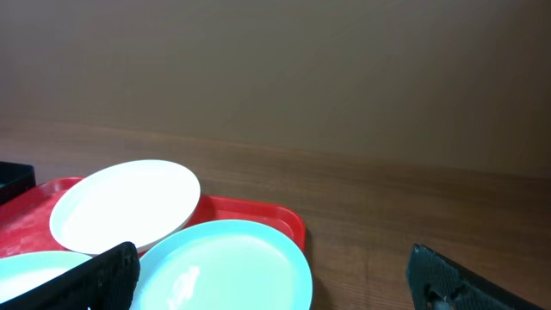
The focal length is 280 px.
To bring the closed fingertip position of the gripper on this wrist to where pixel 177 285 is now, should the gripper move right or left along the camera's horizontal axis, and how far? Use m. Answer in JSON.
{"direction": "left", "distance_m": 0.099}

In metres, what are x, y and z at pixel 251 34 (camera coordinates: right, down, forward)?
(-0.042, -0.234, 0.548)

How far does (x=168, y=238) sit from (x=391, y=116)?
46.8cm

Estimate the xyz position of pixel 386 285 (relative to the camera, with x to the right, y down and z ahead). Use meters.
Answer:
(0.127, 0.147, 0.310)

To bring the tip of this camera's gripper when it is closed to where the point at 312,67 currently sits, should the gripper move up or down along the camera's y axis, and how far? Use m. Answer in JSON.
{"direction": "up", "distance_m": 0.206}

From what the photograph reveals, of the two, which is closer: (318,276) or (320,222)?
(318,276)

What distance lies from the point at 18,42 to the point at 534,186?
1.155m

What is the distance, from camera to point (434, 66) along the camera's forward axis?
0.513 m

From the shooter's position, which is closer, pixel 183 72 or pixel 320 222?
pixel 320 222

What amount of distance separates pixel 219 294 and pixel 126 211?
0.641ft

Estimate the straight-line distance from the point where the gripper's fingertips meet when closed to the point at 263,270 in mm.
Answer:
236

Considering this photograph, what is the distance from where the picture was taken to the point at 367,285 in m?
0.308

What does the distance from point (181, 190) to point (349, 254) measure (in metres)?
0.253

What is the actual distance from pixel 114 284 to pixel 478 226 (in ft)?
1.607

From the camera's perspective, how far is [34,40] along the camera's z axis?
64.0cm

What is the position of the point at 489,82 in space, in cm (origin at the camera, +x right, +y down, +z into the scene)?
(39.7, -13.1, 50.7)

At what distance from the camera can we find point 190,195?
0.393 meters

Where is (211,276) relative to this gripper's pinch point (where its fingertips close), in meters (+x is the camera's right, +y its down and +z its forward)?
(-0.067, 0.099, 0.208)

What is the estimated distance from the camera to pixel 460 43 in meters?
0.490

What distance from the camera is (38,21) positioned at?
2.030ft

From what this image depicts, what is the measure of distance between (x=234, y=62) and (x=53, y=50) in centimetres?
43.7

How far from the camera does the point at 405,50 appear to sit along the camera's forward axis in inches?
20.09

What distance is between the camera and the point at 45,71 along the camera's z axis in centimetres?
66.9

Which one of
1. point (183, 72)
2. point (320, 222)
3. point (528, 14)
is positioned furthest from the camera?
point (183, 72)

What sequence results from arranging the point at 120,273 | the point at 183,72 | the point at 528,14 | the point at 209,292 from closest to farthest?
the point at 120,273 → the point at 209,292 → the point at 528,14 → the point at 183,72

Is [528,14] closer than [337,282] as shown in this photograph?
No

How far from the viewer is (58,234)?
32.4 cm
